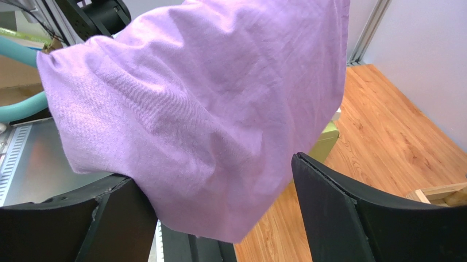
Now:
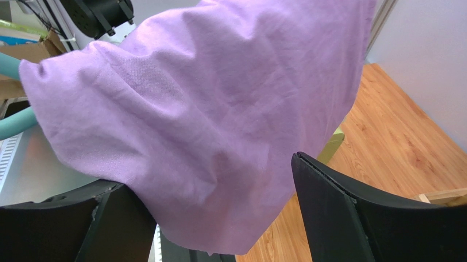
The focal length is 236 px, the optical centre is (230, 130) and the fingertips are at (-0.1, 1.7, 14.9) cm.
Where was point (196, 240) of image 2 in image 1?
[196, 225]
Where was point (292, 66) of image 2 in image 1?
[272, 57]
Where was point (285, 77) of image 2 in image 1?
[268, 67]
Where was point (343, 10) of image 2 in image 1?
[316, 6]
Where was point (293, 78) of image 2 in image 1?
[276, 68]
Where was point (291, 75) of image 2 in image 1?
[273, 64]
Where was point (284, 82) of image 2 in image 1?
[268, 72]
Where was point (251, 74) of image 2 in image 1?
[235, 64]
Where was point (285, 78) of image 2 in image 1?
[267, 68]
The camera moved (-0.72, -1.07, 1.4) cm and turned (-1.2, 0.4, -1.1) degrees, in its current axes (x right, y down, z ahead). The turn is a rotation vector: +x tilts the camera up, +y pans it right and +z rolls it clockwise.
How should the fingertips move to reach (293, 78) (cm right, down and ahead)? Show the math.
Match in image 1: (276, 68)
Lens distortion: small
Corrected for the turn = (276, 68) rotated by (1.2, -0.4, 1.1) degrees = (276, 64)
Parallax in x = 276 - 293 = -17 px
Pixels from centre = 276 - 230 = 46 px
Depth = (focal length · move right - pixels from centre · move ahead) / parallax = (236 · (-0.72) - 46 · 1.4) / (-17) = (-169.92 - 64.4) / (-17) = -234.32 / (-17) = 13.8 cm
Right of the camera = (x - centre x) · depth / focal length = (293 - 230) · 13.8 / 236 = 3.7 cm
Down from the camera = (y - centre y) · depth / focal length = (78 - 130) · 13.8 / 236 = -3.0 cm
Offset = (right, down, depth) - fingertips = (3.7, -3.0, 13.8) - (-0.1, 1.7, 14.9) = (3.8, -4.7, -1.1) cm
Is that point where the fingertips would close? no
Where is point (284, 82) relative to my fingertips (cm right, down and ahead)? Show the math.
Match in image 1: (268, 72)
Lens distortion: small
Corrected for the turn = (268, 72) rotated by (1.2, -0.4, 1.1) degrees = (268, 68)
Parallax in x = 268 - 284 = -16 px
Pixels from centre = 268 - 230 = 38 px
Depth = (focal length · move right - pixels from centre · move ahead) / parallax = (236 · (-0.72) - 38 · 1.4) / (-16) = (-169.92 - 53.2) / (-16) = -223.12 / (-16) = 13.9 cm
Right of the camera = (x - centre x) · depth / focal length = (284 - 230) · 13.9 / 236 = 3.2 cm
Down from the camera = (y - centre y) · depth / focal length = (82 - 130) · 13.9 / 236 = -2.8 cm
Offset = (right, down, depth) - fingertips = (3.2, -2.8, 13.9) - (-0.1, 1.7, 14.9) = (3.3, -4.5, -1.0) cm
Is that point where the fingertips would close? no
